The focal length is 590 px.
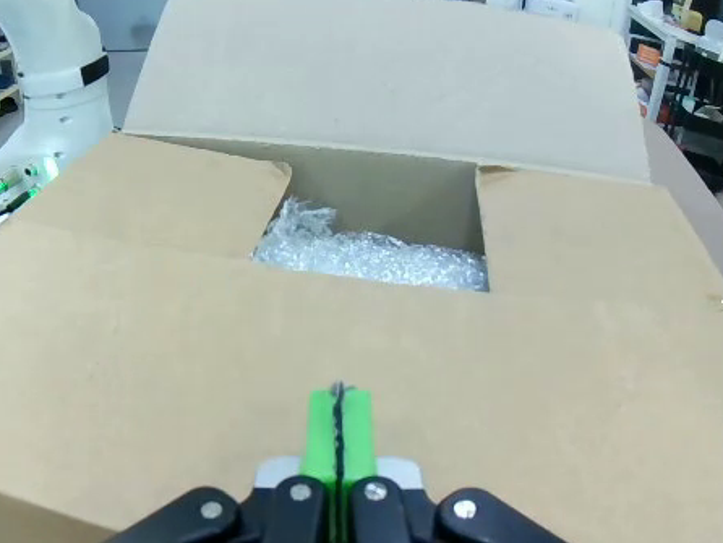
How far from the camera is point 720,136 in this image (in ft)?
7.55

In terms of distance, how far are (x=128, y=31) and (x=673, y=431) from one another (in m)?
4.28

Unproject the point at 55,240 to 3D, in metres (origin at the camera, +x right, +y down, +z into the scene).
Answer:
(-0.136, -0.014, 0.233)

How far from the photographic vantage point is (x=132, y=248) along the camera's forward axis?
233 millimetres

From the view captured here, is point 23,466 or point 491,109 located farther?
point 491,109

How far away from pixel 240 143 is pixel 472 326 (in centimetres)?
19.8

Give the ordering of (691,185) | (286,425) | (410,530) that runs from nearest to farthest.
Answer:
(410,530)
(286,425)
(691,185)

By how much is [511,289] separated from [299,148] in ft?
0.54

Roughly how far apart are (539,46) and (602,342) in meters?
0.24

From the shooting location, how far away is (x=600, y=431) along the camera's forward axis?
0.17 meters

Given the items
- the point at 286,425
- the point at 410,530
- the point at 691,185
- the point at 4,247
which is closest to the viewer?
the point at 410,530

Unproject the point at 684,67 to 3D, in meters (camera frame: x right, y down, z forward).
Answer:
(1.576, -0.961, 2.365)

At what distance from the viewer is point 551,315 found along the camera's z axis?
219 mm

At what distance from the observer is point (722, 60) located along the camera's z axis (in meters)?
2.24

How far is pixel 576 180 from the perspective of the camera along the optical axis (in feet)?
1.05

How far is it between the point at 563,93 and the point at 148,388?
31.2 centimetres

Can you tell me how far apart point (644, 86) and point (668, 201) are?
294.4 cm

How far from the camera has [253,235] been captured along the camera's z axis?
0.26 meters

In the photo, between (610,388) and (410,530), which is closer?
(410,530)

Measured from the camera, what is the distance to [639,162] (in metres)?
0.34

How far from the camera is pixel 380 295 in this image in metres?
0.22

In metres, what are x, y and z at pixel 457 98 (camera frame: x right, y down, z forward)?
(0.063, -0.110, 0.354)

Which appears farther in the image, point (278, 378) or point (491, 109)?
point (491, 109)
